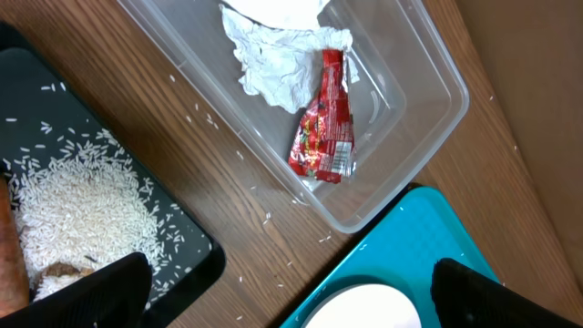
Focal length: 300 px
In your own frame, how far and which ways do you need to move to touch the black tray at column 33, row 105?
Answer: Estimate: 21.6 cm left, 1.0 cm up and 17.0 cm forward.
does the gripper need to shift left to line up with the red wrapper at column 322, row 148
(yes/no)
Answer: no
Approach-axis distance from fingertips to the red wrapper at column 322, row 148, please.
Answer: Close to 21.9 cm.
